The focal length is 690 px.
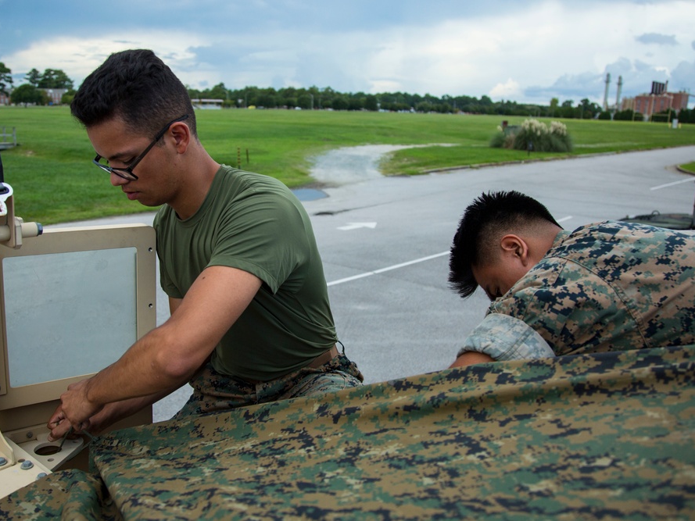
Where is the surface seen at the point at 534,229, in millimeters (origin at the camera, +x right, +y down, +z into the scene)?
(637, -107, 2365)

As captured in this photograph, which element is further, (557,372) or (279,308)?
(279,308)

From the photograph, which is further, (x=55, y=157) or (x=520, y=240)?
(x=55, y=157)

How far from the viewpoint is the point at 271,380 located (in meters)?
2.49

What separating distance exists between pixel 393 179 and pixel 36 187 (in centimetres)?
965

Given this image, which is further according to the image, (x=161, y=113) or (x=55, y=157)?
(x=55, y=157)

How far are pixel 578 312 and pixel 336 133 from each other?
39.0 meters

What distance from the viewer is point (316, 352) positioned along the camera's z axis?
251 centimetres

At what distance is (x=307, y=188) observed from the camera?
57.6 ft

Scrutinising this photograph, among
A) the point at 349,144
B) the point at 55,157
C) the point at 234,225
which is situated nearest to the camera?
the point at 234,225

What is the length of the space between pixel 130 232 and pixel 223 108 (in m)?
54.1

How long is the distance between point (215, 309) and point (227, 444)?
0.36 meters

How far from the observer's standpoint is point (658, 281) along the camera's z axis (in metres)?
1.82

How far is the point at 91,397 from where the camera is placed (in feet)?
6.73

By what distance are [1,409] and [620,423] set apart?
1.85 m

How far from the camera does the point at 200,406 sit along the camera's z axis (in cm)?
258

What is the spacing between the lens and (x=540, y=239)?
2.35 meters

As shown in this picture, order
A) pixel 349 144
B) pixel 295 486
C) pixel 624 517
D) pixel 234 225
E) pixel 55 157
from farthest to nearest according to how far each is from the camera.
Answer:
pixel 349 144
pixel 55 157
pixel 234 225
pixel 295 486
pixel 624 517

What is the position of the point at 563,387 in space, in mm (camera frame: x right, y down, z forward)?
(471, 276, 1515)

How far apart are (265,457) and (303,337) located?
81 cm

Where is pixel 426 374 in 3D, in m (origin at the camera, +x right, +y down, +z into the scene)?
(0.19, 0.28, 1.69)

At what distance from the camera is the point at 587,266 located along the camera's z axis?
184 cm

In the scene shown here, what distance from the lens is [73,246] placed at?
7.32 ft
